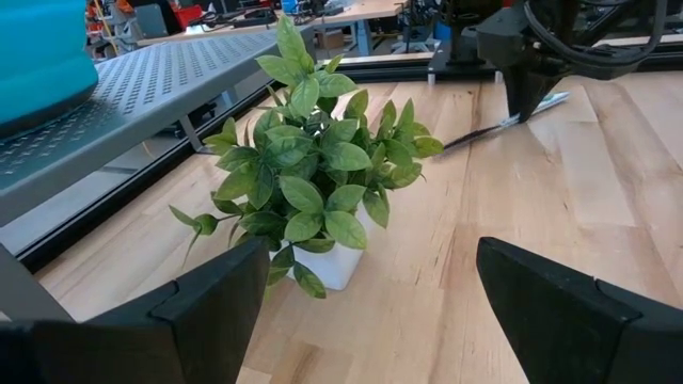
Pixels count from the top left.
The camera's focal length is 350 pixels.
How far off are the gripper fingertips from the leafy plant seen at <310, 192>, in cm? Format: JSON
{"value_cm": 7.5}

